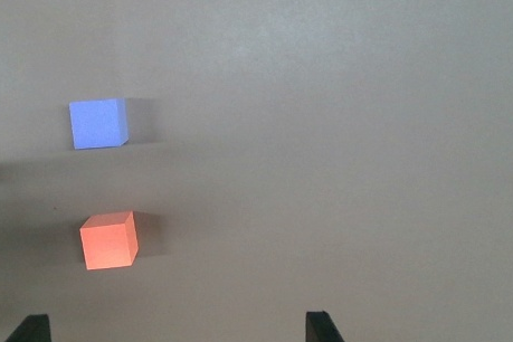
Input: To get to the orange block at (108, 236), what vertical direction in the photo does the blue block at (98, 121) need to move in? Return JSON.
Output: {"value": "down"}
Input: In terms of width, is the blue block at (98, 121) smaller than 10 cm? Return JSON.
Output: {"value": true}
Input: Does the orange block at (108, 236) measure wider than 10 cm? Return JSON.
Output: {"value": false}
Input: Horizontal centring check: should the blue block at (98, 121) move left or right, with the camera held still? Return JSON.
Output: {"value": "right"}
